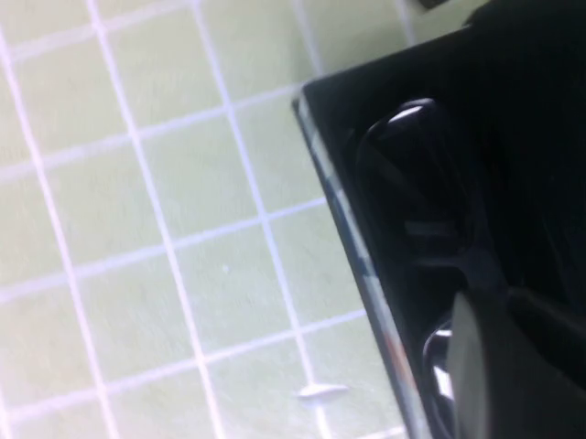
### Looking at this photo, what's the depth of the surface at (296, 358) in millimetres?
229

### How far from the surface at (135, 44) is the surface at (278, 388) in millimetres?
161

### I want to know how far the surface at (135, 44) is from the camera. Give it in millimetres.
246

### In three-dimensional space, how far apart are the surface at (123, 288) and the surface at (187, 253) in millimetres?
30

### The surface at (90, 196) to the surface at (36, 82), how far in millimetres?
57

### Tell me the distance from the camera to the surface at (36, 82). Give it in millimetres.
244

